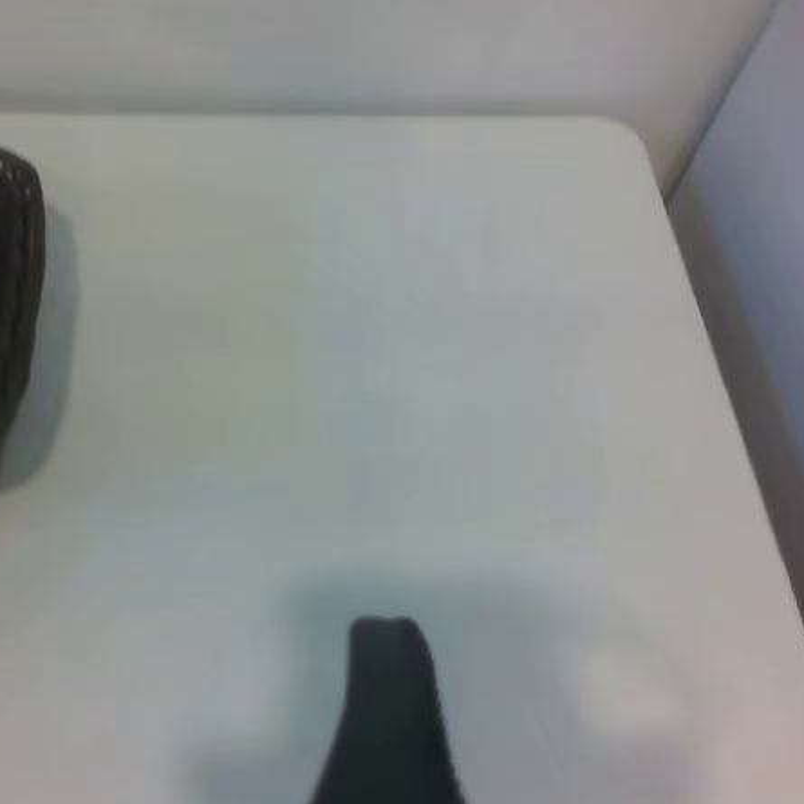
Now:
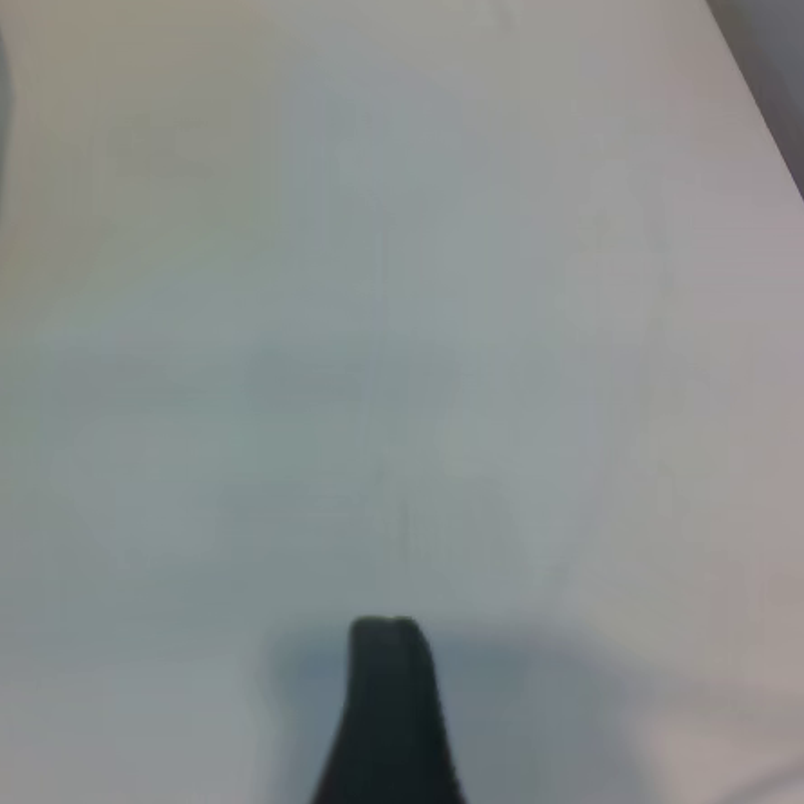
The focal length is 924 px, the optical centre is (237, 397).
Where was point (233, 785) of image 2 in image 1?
out of view
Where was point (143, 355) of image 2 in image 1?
[179, 530]
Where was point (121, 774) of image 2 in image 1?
out of view
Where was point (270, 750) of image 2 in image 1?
out of view
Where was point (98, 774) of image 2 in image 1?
out of view
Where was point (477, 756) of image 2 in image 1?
out of view
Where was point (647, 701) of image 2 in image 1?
out of view
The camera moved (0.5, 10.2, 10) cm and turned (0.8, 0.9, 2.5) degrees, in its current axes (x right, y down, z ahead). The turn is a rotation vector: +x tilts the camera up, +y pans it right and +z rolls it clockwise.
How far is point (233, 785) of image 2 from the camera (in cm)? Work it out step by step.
Match in image 1: out of view, so can't triangulate
Depth ≈ 31.7 cm
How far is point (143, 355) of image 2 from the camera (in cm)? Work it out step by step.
Match in image 1: (179, 530)
Lens distortion: small
Without the rotation = (179, 530) rotated by (-0.8, -0.9, -2.5) degrees = (170, 546)
Disparity in y = 546 - 355 = 191 px
Pixels from centre = 546 - 397 = 149 px
Depth = (focal length × move down - pixels from centre × move ahead) / disparity = (924 × 10.2 - 149 × 10) / 191 = (9424.8 - 1490) / 191 = 7934.8 / 191 = 41.5 cm
